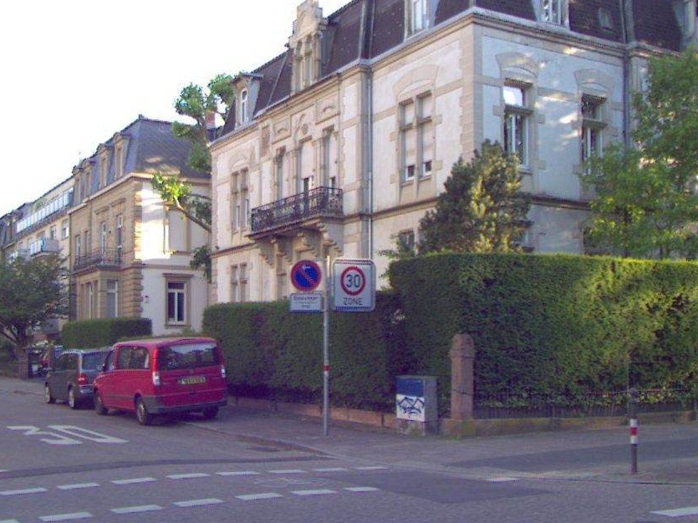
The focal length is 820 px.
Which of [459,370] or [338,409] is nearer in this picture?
[459,370]

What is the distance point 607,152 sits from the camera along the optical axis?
23749 millimetres

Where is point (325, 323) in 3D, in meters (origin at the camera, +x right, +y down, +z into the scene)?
(-0.52, 1.24, 17.18)

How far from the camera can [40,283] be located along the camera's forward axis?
49727 mm

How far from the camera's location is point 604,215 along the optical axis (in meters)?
24.4

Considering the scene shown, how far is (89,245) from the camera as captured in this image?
2006 inches

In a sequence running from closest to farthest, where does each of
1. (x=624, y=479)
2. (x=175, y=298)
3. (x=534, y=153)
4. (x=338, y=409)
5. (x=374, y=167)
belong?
(x=624, y=479) < (x=338, y=409) < (x=534, y=153) < (x=374, y=167) < (x=175, y=298)

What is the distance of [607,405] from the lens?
17191 mm

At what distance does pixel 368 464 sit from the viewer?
11583 millimetres

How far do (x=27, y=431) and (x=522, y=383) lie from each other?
952 cm

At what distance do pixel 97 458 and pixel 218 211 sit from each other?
25.5m

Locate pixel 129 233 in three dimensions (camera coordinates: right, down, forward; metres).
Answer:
(-12.16, -1.53, 44.70)

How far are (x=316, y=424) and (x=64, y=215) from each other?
1750 inches

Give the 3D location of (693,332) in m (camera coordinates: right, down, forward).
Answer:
(7.26, 1.52, 18.90)

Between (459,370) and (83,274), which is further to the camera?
(83,274)

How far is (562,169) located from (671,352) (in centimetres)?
867

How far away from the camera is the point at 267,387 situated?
66.5 feet

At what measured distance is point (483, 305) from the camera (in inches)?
609

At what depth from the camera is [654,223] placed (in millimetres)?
24043

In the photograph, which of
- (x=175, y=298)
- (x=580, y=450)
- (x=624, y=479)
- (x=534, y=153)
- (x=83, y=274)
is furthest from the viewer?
(x=175, y=298)

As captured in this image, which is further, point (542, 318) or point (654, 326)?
point (654, 326)

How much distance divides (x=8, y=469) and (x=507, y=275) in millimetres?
9520

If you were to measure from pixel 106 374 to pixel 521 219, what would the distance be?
35.9 feet
